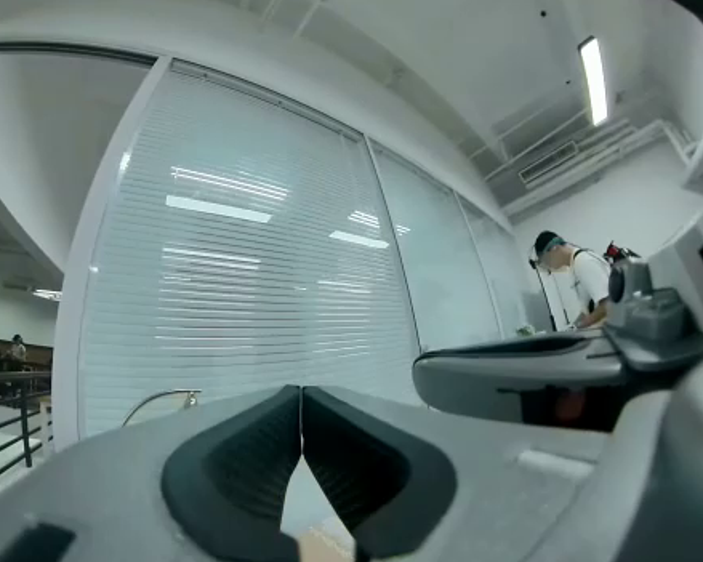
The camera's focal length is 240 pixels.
Estimate the true distance between point [450, 333] and point [471, 226]. Report lengths in m. Just the number.
Answer:
1.145
Estimate the camera's range to point [450, 333]. Report lengths in m. Just the number.
Answer:
1.165
Could you estimate how far point [306, 284] is from the camera in m? Just the number.
Answer:
0.724
